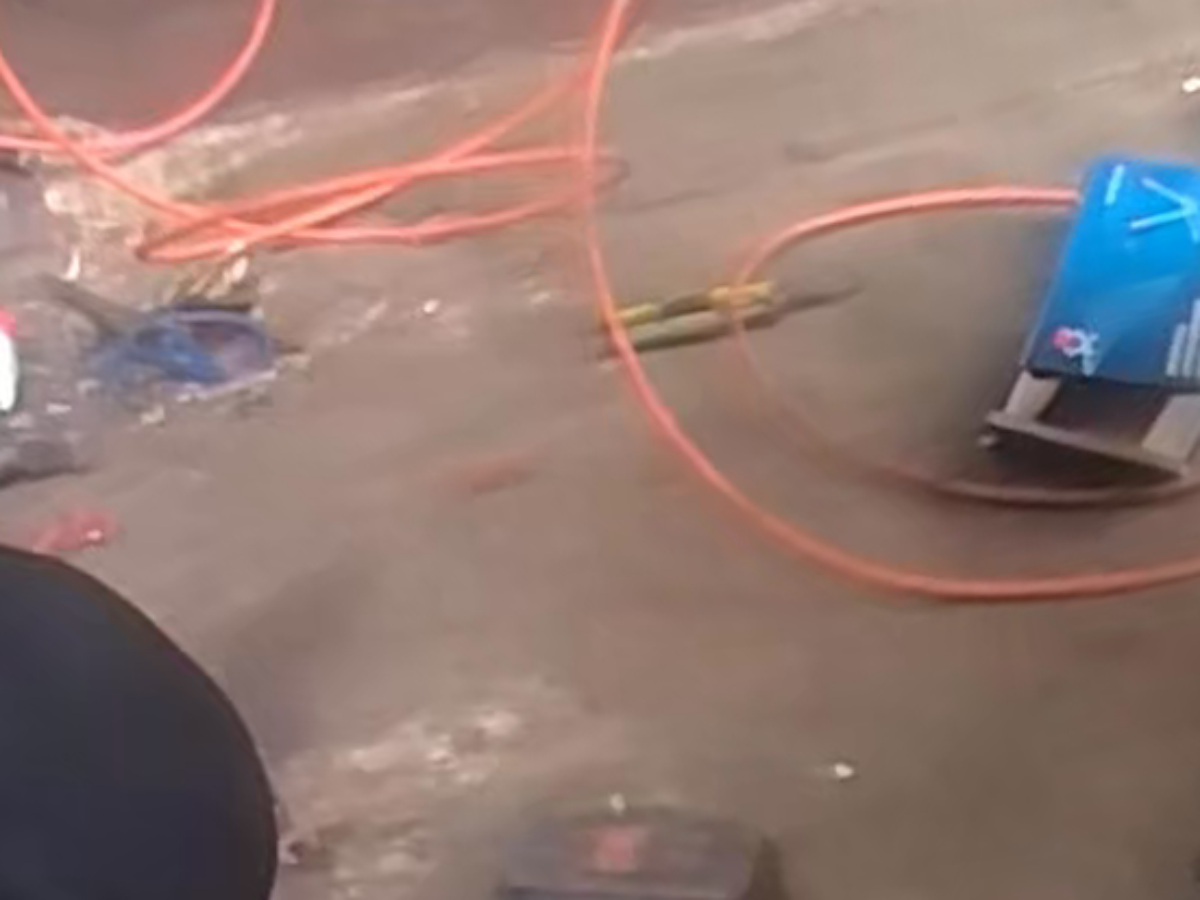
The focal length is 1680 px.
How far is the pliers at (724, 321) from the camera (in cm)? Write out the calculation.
Edges: (624, 333), (851, 287)
Actual size across the view ≈ 16.1 cm
Size in the image = √((851 − 624)² + (333 − 287)²) = 232 px
Depth = focal length × actual size ÷ size in the image = 1680 × 16.1 ÷ 232 = 116.6 cm
